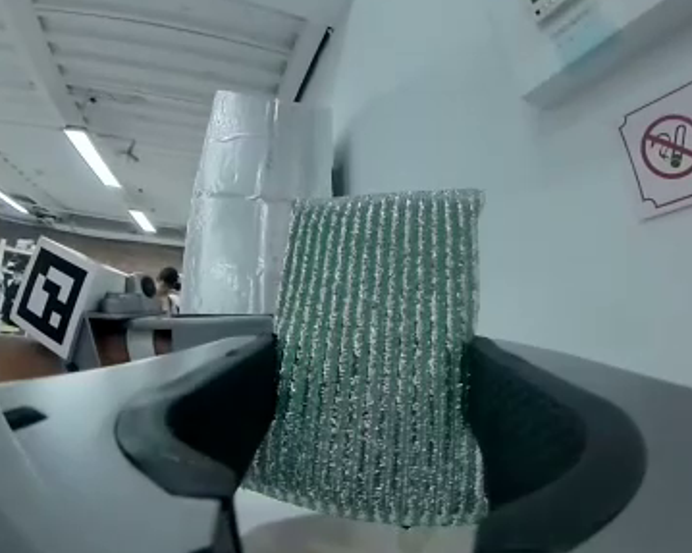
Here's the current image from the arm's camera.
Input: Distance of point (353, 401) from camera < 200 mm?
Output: yes
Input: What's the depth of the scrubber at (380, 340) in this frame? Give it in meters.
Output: approximately 0.10 m
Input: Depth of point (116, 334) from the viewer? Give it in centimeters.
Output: approximately 17 cm
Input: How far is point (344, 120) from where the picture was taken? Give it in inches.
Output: approximately 36 in
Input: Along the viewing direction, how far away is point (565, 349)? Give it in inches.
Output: approximately 11 in
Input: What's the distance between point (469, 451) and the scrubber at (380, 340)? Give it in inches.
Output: approximately 2 in
